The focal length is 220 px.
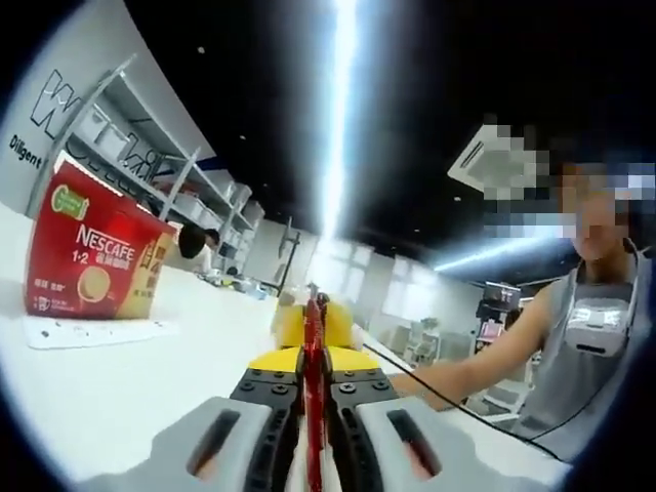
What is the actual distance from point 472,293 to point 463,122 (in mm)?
4553

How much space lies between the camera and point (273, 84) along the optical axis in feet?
5.498

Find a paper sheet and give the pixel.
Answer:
(92, 331)

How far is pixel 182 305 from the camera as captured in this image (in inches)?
17.68

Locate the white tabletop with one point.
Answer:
(123, 390)

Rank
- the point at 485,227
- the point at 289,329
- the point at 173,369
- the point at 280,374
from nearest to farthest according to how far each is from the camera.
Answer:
the point at 280,374 < the point at 289,329 < the point at 173,369 < the point at 485,227

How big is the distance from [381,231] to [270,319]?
3936mm

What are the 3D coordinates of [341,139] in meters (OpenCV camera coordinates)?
(0.246, -1.263, 2.267)

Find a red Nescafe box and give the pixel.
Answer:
[90,258]

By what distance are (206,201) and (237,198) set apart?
21.64 inches

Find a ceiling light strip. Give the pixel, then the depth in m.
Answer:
[336,113], 1.823 m

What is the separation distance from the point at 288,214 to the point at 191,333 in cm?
485.4

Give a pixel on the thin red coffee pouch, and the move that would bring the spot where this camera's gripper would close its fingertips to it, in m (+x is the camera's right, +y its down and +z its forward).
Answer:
(314,381), offset (0.000, 0.012, -0.035)

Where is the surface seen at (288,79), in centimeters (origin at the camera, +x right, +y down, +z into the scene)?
(-30.6, -162.9, 158.9)

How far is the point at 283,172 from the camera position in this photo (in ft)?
11.120

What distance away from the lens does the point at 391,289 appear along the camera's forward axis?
4.737 metres

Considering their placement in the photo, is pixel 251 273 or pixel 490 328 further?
pixel 251 273

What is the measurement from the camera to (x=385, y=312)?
14.987 ft

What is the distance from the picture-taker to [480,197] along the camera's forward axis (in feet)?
7.176

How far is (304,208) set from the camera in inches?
178.21

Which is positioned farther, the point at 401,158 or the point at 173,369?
the point at 401,158

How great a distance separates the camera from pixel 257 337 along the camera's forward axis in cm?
48.0
